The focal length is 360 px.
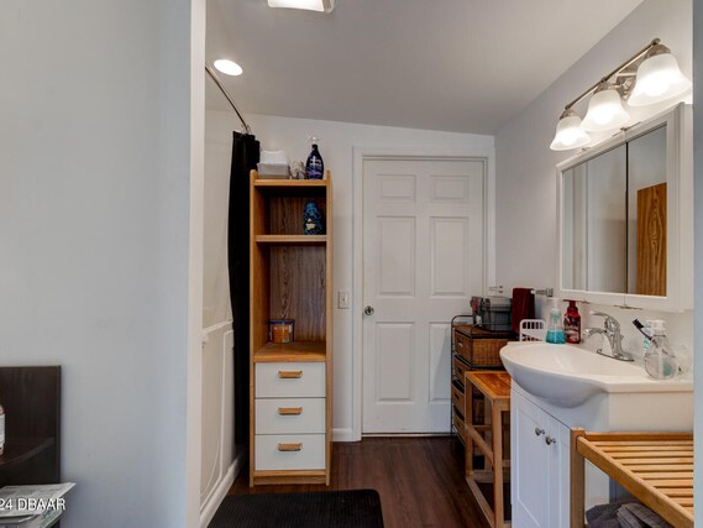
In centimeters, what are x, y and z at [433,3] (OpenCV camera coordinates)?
(32, -102, 139)

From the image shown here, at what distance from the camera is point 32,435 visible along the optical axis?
1038 mm

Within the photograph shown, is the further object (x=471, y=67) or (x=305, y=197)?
(x=305, y=197)

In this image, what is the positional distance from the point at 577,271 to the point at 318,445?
1.66 metres

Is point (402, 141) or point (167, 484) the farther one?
point (402, 141)

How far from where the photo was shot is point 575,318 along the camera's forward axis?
1.60 m

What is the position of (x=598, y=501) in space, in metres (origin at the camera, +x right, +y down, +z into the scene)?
(0.76, 0.73, 1.07)

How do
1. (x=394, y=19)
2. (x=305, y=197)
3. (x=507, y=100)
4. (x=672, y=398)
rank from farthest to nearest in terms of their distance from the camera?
1. (x=305, y=197)
2. (x=507, y=100)
3. (x=394, y=19)
4. (x=672, y=398)

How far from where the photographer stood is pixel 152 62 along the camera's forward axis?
3.56 feet

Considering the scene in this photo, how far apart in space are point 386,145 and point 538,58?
1.16m

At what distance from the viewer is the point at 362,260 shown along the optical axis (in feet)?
8.70

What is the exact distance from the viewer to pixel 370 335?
2.68m

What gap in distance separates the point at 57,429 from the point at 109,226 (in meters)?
0.60

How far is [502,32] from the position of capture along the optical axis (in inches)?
59.4

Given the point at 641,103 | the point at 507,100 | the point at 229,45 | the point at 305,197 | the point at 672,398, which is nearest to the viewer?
the point at 672,398

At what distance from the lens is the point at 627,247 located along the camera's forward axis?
133 centimetres

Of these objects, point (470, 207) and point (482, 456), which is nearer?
point (482, 456)

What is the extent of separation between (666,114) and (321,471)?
2.26 m

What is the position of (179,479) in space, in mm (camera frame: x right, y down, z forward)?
(-502, 632, 1063)

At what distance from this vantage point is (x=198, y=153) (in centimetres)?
112

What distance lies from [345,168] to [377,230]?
517 mm

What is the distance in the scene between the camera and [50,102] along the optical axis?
1.08 metres

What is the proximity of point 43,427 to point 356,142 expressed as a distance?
2.28 m
